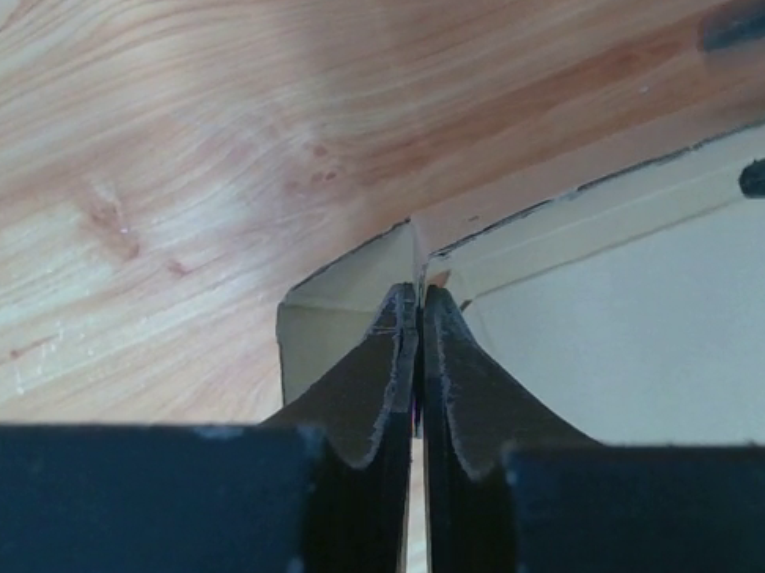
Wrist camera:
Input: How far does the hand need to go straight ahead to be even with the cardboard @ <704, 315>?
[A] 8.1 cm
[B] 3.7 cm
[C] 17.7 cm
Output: A
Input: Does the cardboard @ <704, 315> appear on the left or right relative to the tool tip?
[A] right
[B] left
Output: A
